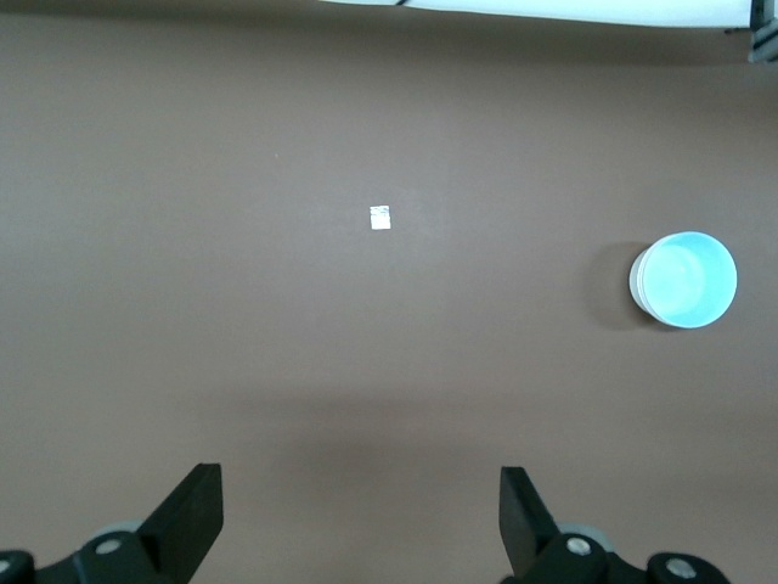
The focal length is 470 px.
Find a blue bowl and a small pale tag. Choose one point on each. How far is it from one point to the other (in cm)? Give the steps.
Blue bowl: pixel (689, 278), depth ≈ 62.1 cm
Small pale tag: pixel (379, 218), depth ≈ 62.7 cm
Gap across the image ≈ 41.9 cm
Depth gap = 62.7 - 62.1 = 0.6 cm
Total distance = √(gap across the image² + depth gap²) = √(41.9² + 0.6²) = 41.9 cm
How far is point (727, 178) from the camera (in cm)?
63.2
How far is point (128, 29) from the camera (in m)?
0.620
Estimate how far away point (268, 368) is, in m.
0.628
